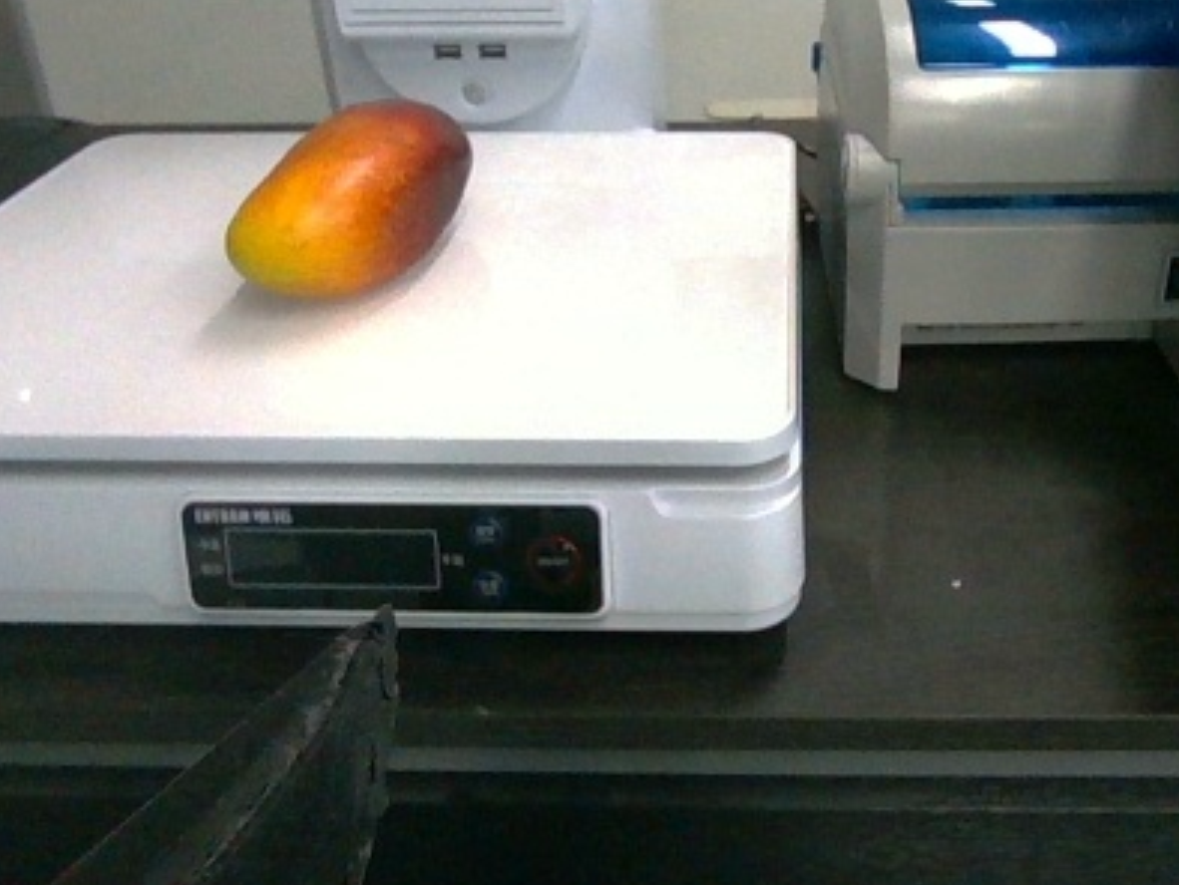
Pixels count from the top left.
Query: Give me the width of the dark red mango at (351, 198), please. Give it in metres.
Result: 0.059m
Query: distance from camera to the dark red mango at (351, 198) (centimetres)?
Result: 42.0cm
